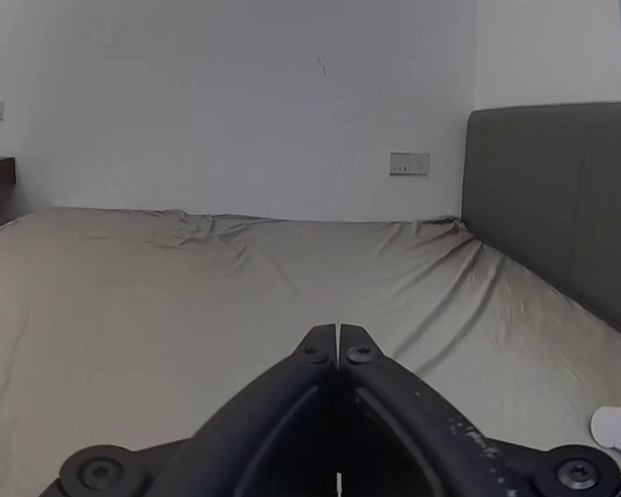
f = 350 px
- Guess how far the surface at (194, 419) is from the lens. Use metres.
= 0.46
- Let me know the depth of the surface at (252, 128). Use metres.
= 1.34
- camera to the surface at (267, 384) distance pls
Use metres.
= 0.08
